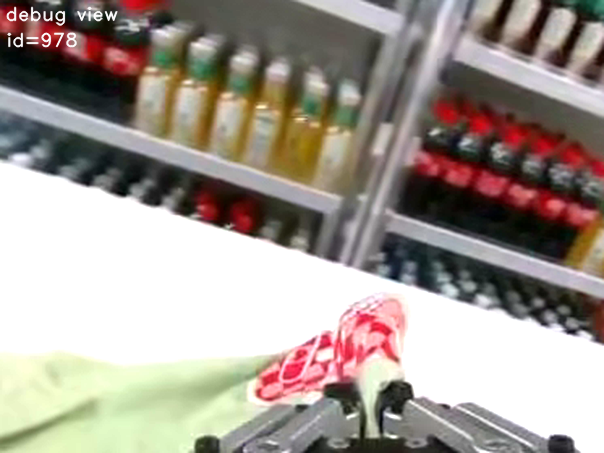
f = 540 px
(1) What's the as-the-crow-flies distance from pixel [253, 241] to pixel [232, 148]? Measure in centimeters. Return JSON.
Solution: {"result_cm": 49.4}
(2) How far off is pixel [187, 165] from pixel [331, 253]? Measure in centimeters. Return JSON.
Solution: {"result_cm": 32.9}
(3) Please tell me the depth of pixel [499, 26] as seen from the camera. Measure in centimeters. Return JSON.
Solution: {"result_cm": 102.4}
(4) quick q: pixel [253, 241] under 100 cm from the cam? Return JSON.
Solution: {"result": true}
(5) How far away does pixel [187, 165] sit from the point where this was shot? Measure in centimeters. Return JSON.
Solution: {"result_cm": 105.0}
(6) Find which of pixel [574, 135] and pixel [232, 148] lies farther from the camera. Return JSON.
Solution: {"result": "pixel [574, 135]"}
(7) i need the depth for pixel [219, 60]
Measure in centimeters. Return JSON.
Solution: {"result_cm": 106.8}
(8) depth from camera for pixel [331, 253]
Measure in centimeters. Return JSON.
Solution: {"result_cm": 108.4}
